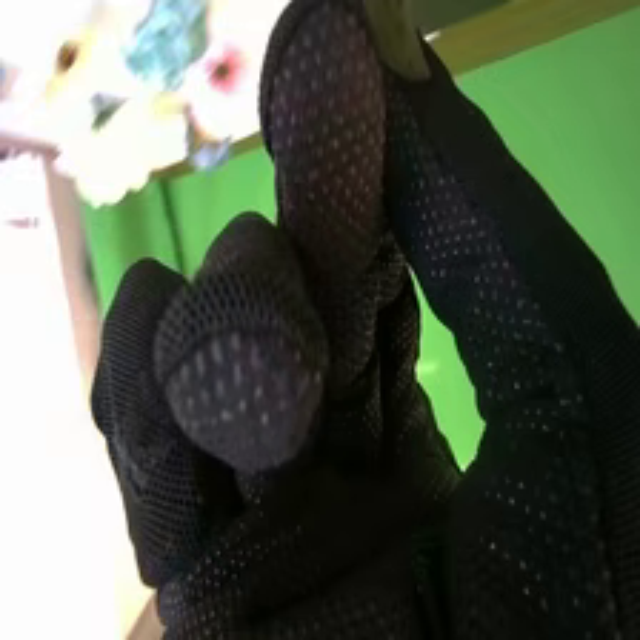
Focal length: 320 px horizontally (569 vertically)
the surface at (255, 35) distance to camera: 0.21 m
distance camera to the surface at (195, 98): 0.23 m
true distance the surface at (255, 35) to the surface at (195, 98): 0.05 m
